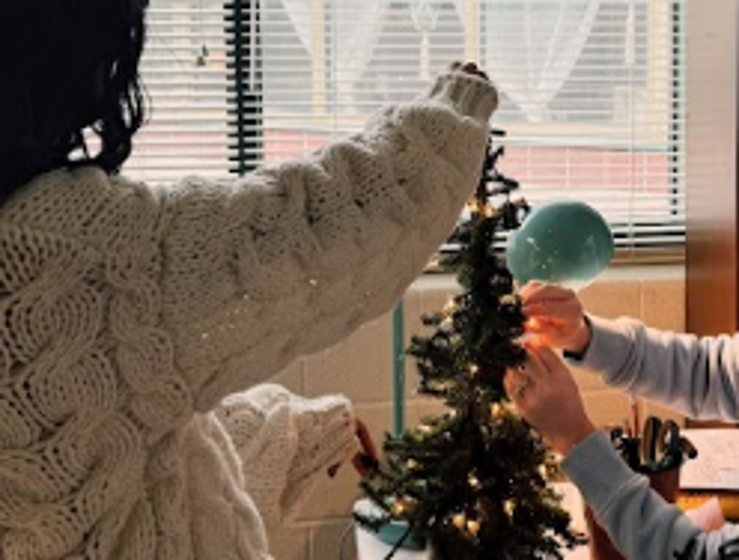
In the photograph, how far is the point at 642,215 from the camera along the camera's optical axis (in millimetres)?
2745

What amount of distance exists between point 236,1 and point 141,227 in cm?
132

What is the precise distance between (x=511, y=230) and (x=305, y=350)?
46 cm

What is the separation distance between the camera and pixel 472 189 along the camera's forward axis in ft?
5.07

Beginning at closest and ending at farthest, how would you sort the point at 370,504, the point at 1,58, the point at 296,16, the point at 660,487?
the point at 1,58 → the point at 660,487 → the point at 370,504 → the point at 296,16

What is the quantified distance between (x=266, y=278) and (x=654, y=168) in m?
1.51

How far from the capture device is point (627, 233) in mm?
2725

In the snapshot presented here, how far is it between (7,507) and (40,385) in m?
0.13

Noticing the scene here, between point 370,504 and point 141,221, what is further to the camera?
point 370,504

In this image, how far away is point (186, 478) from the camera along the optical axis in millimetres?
1523

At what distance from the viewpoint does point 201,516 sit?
60.1 inches

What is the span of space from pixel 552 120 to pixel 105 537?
1504 millimetres

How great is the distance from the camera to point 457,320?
68.5 inches

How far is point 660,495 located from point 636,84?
3.91 ft

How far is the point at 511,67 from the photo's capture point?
266 cm

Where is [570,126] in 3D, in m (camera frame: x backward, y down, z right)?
(-2.69, -0.30, 0.39)

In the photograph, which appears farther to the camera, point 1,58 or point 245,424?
point 245,424

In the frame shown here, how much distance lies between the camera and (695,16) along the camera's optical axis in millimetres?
2490

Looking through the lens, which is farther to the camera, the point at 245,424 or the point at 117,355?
the point at 245,424

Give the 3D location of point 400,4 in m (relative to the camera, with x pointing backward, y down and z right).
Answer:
(-2.61, -0.52, 0.06)

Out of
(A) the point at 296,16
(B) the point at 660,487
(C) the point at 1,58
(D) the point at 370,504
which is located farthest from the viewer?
(A) the point at 296,16

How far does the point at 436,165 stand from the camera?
1.49 metres

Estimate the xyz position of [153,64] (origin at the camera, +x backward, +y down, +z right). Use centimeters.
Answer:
(-261, -40, -39)
